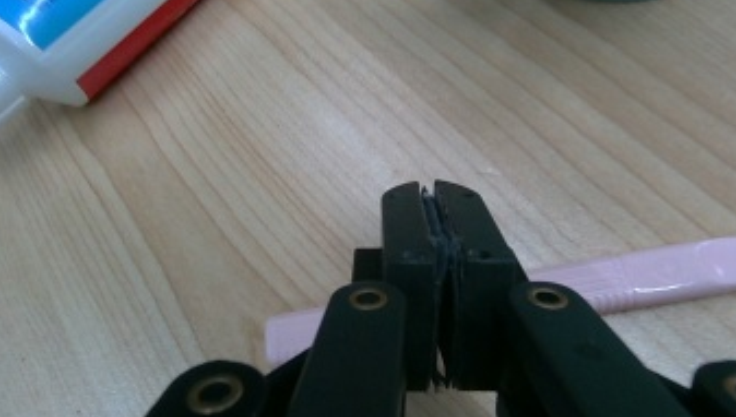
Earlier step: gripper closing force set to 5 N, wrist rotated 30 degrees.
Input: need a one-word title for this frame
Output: Gripper
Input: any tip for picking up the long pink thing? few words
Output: Open jaws first, grip across its width.
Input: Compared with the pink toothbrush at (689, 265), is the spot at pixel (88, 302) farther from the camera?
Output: yes
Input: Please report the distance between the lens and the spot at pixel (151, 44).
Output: 16.7 cm
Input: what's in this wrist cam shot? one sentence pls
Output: A closed black gripper is over a pale pink plastic item on a wood-grain surface, with part of a white, blue and red container at the top left.
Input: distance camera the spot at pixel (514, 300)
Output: 6.9 cm
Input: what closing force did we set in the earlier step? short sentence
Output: The closing force was set to 5 N.
